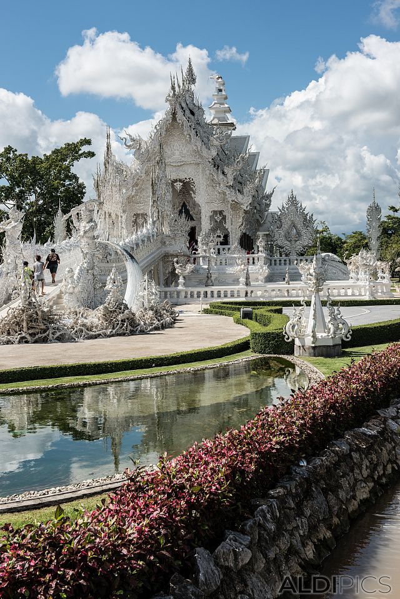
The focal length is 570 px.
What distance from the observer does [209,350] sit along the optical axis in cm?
1027

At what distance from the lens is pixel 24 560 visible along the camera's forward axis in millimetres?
2533

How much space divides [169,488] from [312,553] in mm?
1535

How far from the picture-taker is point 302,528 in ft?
13.8

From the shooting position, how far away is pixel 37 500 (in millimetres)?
4152

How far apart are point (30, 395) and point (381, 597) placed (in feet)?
18.0

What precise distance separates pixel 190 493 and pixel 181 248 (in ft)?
82.6

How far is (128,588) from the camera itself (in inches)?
106

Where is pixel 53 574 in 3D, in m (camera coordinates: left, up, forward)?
(0.64, -1.21, 2.51)

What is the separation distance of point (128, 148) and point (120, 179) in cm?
188

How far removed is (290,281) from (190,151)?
405 inches

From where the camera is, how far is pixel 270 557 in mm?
3701

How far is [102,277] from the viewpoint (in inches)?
775

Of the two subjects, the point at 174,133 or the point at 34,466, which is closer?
the point at 34,466

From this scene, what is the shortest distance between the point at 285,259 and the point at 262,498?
97.5 feet

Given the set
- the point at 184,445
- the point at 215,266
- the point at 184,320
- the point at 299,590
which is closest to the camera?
the point at 299,590

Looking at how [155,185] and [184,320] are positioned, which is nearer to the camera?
[184,320]

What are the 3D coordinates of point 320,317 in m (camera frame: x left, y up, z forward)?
(-2.14, -0.33, 10.12)

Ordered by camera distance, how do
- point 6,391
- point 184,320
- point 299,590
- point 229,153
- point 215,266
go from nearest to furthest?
point 299,590 < point 6,391 < point 184,320 < point 215,266 < point 229,153

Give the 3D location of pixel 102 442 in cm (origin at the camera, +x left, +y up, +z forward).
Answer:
(97, -142, 567)

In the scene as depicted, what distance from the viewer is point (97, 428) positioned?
612 centimetres

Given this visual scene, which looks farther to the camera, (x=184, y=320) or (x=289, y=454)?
(x=184, y=320)

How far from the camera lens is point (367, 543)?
458 cm
